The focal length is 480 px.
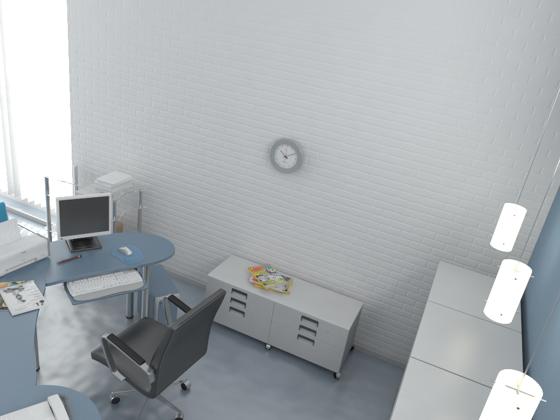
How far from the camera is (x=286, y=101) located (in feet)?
12.2

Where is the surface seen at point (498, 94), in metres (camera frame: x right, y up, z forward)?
(1.40, 0.74, 3.11)

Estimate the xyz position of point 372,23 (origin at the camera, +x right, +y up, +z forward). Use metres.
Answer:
(0.63, 1.26, 3.28)

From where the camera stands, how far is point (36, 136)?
510 centimetres

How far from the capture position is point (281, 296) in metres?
3.86

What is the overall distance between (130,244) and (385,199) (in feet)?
6.44

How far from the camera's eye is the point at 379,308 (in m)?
3.96

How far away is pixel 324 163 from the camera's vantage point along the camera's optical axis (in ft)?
12.3

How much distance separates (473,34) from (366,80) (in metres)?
0.74

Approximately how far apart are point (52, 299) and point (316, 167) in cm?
253

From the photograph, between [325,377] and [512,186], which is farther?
[325,377]

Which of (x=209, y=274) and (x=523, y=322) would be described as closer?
(x=523, y=322)

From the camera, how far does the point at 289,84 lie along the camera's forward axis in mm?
3662

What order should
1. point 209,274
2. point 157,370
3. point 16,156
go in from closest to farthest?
1. point 157,370
2. point 209,274
3. point 16,156

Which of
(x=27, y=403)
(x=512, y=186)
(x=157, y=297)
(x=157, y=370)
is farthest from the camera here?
(x=157, y=297)

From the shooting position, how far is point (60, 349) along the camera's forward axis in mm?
3647

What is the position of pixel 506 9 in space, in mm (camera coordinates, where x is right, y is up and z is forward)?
(1372, 1219, 2942)

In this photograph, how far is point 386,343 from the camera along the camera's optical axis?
4.04 m

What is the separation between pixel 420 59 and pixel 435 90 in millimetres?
227

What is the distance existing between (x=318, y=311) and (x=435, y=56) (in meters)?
2.01

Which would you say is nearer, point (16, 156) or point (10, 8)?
point (10, 8)

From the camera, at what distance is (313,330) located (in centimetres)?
373

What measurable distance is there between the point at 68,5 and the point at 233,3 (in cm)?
166
